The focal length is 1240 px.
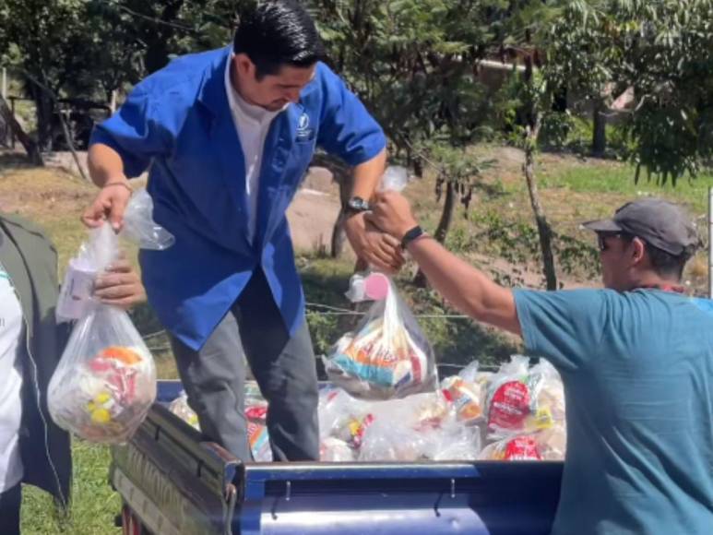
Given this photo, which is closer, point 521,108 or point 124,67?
point 521,108

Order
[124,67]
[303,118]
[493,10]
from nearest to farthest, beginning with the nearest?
[303,118]
[493,10]
[124,67]

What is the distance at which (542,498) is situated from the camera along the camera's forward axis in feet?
10.1

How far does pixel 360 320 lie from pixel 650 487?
52.0 inches

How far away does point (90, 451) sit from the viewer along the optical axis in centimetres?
634

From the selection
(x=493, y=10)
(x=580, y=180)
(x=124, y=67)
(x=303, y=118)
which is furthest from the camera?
(x=580, y=180)

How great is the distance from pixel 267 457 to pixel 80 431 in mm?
889

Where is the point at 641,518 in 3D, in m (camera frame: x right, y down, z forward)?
(0.66, 0.58, 2.86)

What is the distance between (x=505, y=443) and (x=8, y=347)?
4.74 ft

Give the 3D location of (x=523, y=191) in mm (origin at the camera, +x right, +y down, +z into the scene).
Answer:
(2170, -989, 16141)

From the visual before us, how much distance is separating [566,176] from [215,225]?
640 inches

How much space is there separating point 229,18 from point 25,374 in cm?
526

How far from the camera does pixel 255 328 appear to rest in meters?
3.52

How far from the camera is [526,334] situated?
9.45ft

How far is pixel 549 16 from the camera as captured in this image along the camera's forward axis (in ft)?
25.9

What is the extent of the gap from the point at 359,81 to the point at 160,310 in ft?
16.7

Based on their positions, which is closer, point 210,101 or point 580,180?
point 210,101

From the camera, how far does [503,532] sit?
9.68 feet

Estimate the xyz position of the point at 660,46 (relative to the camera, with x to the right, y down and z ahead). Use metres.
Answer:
(1.95, -1.42, 7.97)

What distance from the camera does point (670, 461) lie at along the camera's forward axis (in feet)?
9.49

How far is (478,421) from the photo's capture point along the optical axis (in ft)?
12.9

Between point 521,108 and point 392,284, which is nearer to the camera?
point 392,284

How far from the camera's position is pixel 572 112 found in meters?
8.83
